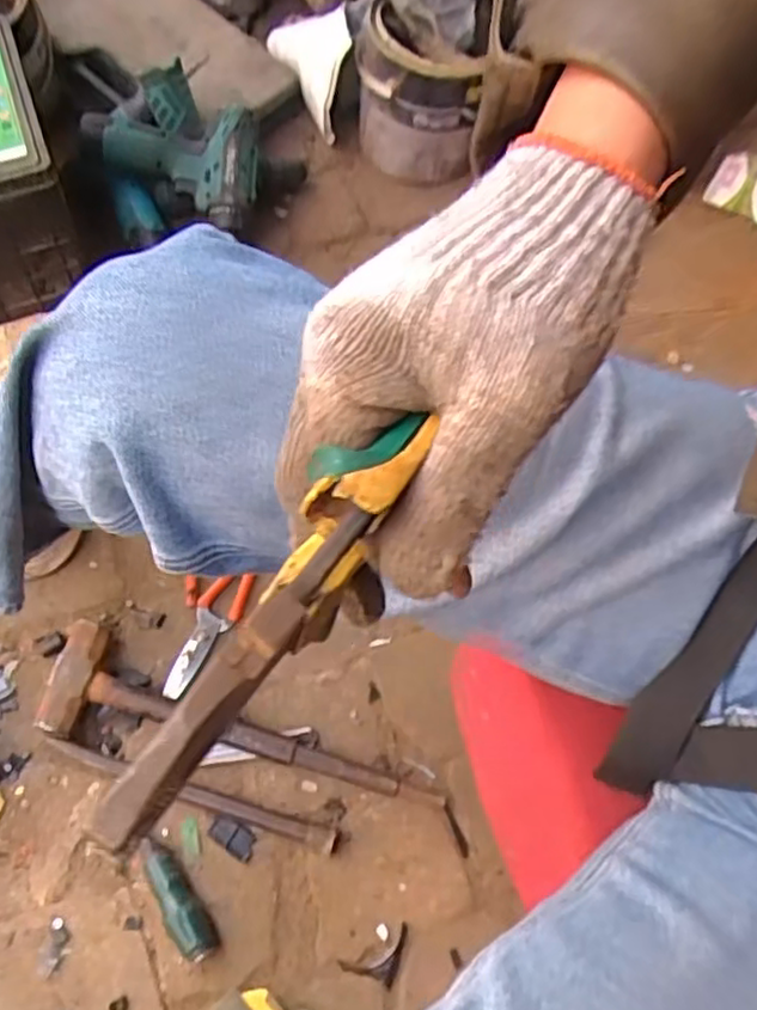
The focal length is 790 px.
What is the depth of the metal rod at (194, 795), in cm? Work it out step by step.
Endpoints: (45, 740), (338, 843)
True span ≈ 26.0 cm
Apparent span = sqrt((338 - 45)^2 + (843 - 740)^2) = 311 px
Depth = focal length * true span / apparent span = 790 * 26.0 / 311 = 66.0 cm
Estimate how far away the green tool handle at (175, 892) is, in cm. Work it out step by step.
Endpoints: (146, 839), (205, 957)
True span ≈ 10.8 cm
Apparent span = sqrt((205 - 146)^2 + (957 - 839)^2) = 132 px
Depth = focal length * true span / apparent span = 790 * 10.8 / 132 = 64.6 cm
